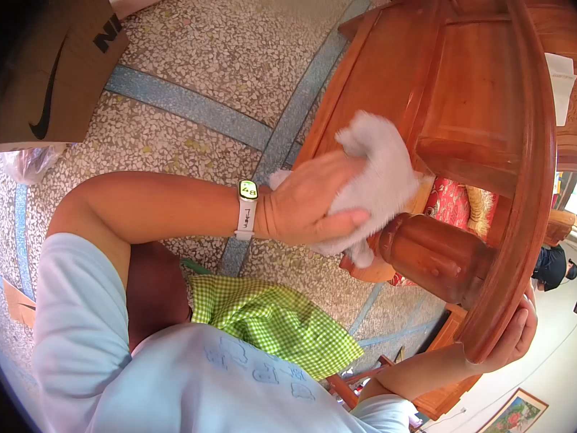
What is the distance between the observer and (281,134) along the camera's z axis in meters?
0.594

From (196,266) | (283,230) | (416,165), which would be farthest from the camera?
(196,266)

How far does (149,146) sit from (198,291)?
1.189ft

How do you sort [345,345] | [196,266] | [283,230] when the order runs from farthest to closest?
[196,266]
[345,345]
[283,230]

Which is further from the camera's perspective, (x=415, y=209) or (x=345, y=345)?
(x=345, y=345)

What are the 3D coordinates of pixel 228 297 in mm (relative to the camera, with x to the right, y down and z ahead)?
(-127, 167, 428)

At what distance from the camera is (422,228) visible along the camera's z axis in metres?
0.203

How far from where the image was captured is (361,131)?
0.182 meters

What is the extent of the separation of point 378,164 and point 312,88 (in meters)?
0.539

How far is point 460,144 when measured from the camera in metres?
0.188

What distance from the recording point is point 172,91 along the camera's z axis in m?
0.430

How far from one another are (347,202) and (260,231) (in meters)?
0.097

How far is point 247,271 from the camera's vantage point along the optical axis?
67.6cm

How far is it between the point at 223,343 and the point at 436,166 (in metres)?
0.350

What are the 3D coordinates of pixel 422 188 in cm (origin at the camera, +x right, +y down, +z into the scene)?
(18.9, -4.0, 27.1)

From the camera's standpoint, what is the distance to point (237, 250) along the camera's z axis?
64.0 cm

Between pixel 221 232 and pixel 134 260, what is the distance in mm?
102

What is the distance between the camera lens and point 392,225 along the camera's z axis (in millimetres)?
243

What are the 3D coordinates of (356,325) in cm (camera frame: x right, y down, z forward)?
(36.2, 60.1, 107.3)

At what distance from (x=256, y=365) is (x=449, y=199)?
391mm

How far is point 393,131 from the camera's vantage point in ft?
0.556

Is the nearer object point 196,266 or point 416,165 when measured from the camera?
point 416,165

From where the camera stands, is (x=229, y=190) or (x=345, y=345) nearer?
(x=229, y=190)
